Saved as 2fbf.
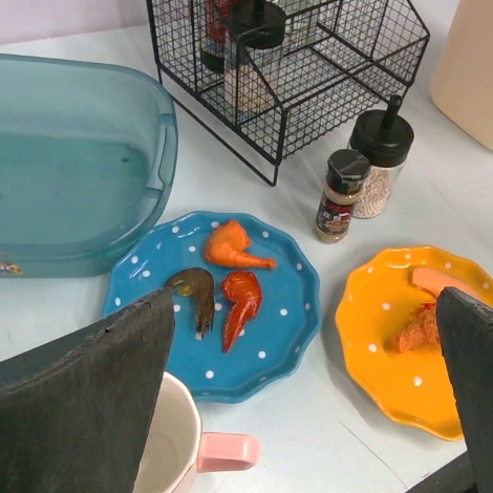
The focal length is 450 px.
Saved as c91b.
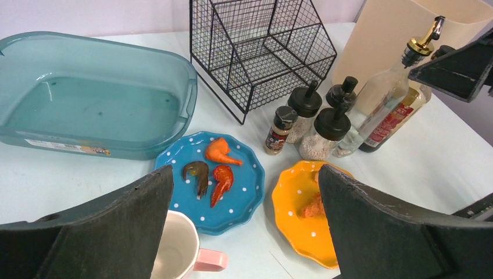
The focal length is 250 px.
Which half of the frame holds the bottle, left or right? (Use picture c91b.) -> Right.
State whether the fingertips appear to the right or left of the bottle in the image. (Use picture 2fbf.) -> Left.
